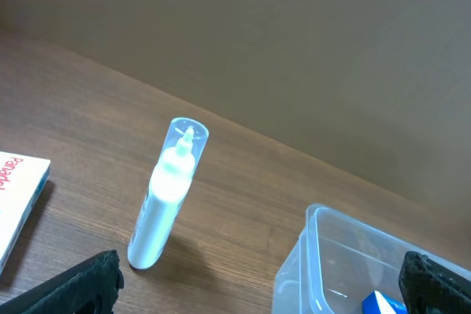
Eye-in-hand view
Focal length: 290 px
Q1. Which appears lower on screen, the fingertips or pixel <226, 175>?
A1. the fingertips

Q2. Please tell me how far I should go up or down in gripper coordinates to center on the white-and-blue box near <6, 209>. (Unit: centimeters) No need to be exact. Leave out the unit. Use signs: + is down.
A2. 6

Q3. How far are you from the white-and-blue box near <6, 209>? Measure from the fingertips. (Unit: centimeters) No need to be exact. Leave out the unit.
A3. 23

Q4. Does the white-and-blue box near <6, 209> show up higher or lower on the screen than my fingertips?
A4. higher

